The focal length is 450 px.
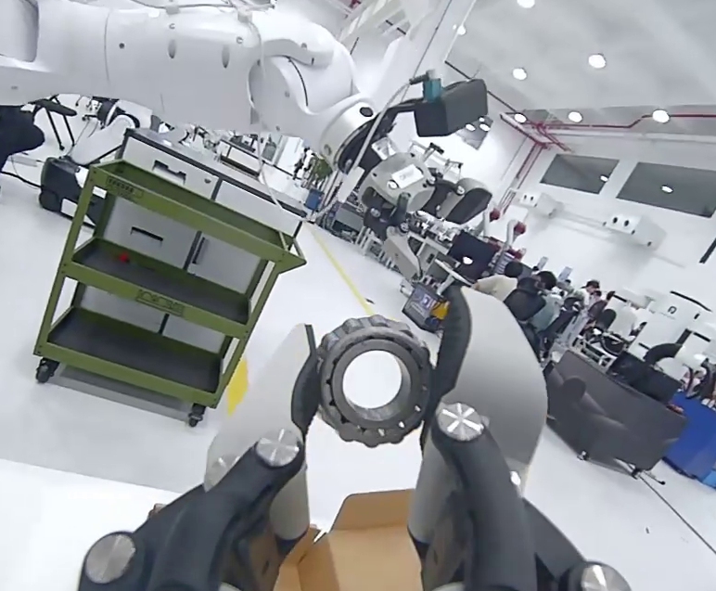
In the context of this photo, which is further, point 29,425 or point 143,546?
point 29,425

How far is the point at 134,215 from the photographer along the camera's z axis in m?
1.661

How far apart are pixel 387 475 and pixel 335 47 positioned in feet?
5.977

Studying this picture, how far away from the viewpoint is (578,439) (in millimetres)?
3485

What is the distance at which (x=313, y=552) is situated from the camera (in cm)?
54.8

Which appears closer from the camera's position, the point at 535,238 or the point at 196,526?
the point at 196,526

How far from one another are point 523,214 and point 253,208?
6596 millimetres

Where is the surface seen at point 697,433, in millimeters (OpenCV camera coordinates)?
(3263, 1324, 4039)

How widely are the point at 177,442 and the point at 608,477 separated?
336.9 cm

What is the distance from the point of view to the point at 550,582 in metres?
0.067

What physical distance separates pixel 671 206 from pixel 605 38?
108.78 inches

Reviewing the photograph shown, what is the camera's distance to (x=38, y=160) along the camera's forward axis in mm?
3303

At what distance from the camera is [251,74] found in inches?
17.48

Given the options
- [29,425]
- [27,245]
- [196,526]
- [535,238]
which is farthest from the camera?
[535,238]

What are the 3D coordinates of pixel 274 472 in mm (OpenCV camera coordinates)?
(-16, 33, 80)

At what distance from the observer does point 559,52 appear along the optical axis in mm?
5895

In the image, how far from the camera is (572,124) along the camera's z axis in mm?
7289

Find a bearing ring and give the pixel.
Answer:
[376,396]
